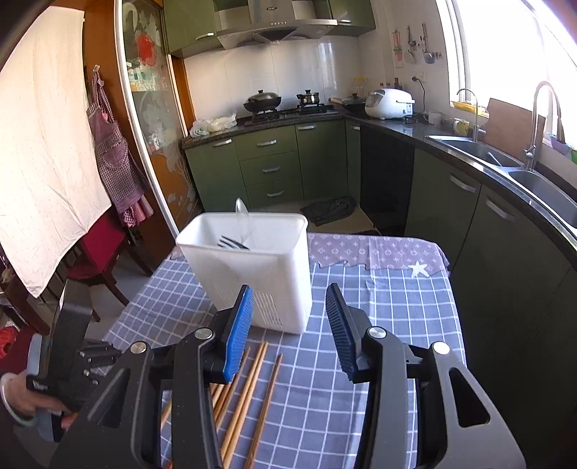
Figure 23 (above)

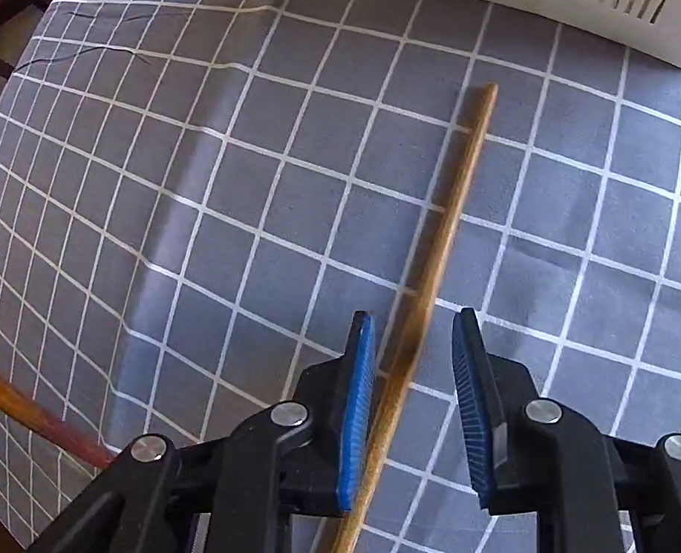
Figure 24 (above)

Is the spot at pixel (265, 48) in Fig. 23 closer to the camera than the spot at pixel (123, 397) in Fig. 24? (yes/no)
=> No
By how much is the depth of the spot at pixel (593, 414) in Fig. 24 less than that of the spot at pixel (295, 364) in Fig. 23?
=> 13.2 cm
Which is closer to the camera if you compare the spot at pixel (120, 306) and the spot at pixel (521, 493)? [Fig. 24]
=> The spot at pixel (521, 493)
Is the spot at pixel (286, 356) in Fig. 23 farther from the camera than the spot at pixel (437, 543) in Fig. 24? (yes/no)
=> Yes
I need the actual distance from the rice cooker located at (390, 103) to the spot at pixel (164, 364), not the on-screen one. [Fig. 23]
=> 151.9 cm
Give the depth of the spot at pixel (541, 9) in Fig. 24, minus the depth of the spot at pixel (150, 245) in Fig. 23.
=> -123.5 cm
